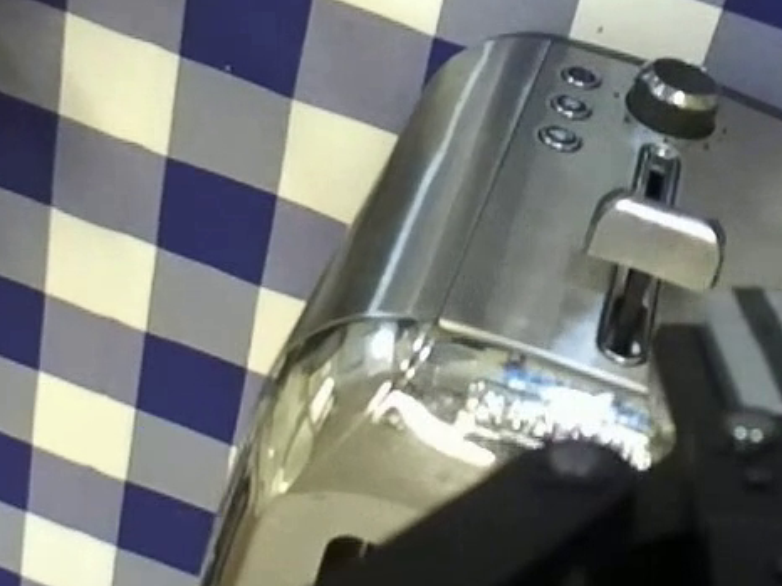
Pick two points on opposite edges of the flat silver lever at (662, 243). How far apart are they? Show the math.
Physical span ≈ 2.9 cm
Endpoints: (594, 222), (719, 262)
Span in the image = √((719 - 594)² + (262 - 222)²) = 131 px
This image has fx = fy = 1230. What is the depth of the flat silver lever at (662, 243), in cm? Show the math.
Distance = focal length × physical span / span in the image = 1230 × 2.9 / 131 = 27.2 cm
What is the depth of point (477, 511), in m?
0.112
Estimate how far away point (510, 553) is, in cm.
10.6
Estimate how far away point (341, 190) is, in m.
0.452
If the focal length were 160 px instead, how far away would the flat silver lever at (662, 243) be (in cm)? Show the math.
Distance = focal length × physical span / span in the image = 160 × 2.9 / 131 = 3.5 cm
